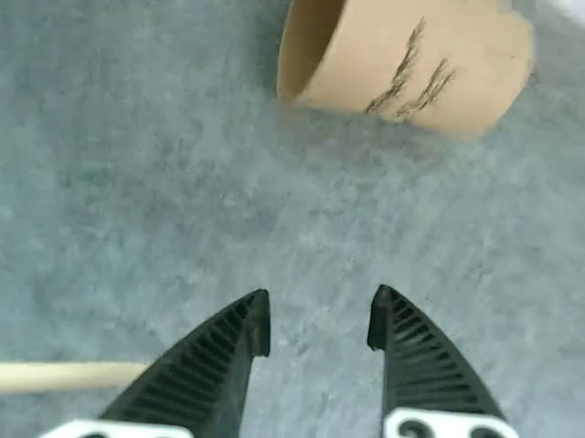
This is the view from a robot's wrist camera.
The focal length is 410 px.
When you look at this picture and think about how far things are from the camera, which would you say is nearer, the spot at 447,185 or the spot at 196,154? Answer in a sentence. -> That would be the spot at 196,154.
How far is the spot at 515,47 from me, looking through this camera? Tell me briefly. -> Looks like 17 cm.
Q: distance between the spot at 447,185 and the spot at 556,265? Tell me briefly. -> Estimated: 7 cm.
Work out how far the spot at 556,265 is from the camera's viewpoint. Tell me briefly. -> Depth: 22 cm.
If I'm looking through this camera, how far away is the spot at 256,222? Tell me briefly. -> Looks like 17 cm.
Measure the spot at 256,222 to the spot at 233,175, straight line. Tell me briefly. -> About 2 cm apart.
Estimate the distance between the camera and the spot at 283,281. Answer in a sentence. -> The camera is 17 cm from the spot at 283,281.
